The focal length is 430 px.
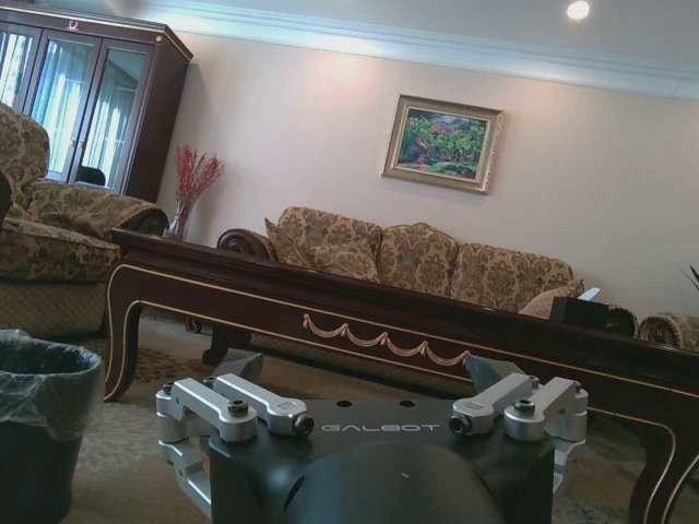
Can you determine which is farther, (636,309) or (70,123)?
(70,123)

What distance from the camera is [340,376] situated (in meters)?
2.304

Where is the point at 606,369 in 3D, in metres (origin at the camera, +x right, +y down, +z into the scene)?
(0.665, 0.265, 1.074)

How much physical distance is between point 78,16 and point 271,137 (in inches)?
67.04

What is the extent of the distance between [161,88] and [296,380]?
102.14 inches

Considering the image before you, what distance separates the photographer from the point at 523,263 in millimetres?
2827

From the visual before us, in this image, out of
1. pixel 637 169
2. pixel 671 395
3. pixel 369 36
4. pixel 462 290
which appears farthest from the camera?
pixel 369 36

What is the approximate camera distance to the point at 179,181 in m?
3.324

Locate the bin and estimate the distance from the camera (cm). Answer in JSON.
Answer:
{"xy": [44, 419], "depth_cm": 63.7}

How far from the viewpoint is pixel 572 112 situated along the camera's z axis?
3159 mm

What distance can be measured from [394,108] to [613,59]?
63.98 inches

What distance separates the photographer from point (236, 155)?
348.4 cm

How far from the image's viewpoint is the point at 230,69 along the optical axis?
3546 mm

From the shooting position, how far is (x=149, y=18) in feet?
12.010

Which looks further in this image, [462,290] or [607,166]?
[607,166]

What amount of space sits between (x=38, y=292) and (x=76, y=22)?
2.778m

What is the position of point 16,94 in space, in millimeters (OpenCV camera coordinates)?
(-2569, -1342, 3330)

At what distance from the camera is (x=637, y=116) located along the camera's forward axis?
10.163 feet
